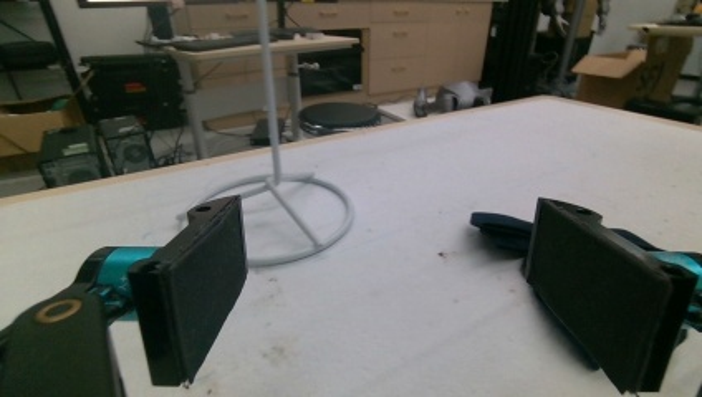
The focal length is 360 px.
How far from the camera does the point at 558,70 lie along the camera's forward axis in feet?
10.527

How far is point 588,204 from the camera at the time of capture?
0.312 m

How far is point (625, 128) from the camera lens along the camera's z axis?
49.7 cm

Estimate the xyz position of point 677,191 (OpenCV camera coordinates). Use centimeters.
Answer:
(30.6, -0.7, 33.4)

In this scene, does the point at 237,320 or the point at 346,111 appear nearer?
the point at 237,320

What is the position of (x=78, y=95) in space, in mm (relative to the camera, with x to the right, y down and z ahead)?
(-1652, -628, 2158)

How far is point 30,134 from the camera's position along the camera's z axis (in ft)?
5.978

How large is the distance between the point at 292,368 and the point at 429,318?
0.079 meters

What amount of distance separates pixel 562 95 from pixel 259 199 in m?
3.301

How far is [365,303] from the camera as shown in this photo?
0.689ft

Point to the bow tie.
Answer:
(500, 229)

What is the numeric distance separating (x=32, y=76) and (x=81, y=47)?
0.349 metres

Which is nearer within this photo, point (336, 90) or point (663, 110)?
point (663, 110)

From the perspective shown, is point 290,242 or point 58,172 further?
point 58,172

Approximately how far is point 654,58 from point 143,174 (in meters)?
2.409

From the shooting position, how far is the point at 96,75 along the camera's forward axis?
2.172 m

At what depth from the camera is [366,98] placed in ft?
9.763

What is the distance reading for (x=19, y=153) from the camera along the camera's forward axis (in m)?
1.836
